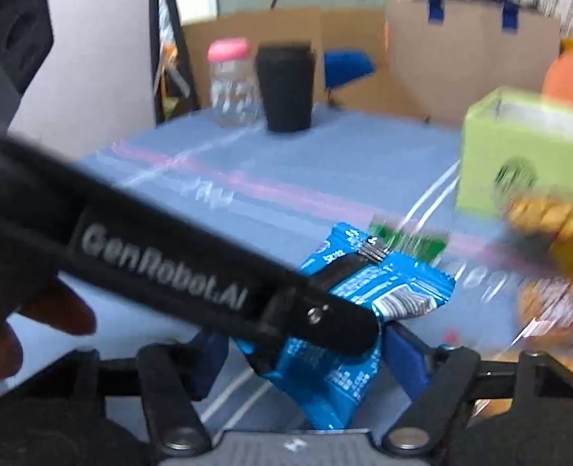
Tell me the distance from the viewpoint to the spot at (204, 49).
From the viewpoint of this photo, the spot at (204, 49) is 72.8 cm away.
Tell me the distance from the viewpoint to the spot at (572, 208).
From the viewpoint of this photo, the spot at (572, 208) is 18.5 cm away.
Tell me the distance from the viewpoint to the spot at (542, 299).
From the viewpoint of this photo, the spot at (542, 299) is 17.8 cm away.
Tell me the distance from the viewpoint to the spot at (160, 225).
From the viewpoint of this photo, the spot at (160, 225) is 8.4 cm away.
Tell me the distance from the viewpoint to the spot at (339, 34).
From the viewpoint of this photo, the spot at (339, 34) is 88.6 cm away.
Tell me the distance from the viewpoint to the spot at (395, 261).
From the viewpoint of this photo, the spot at (395, 261) is 15.9 cm away.
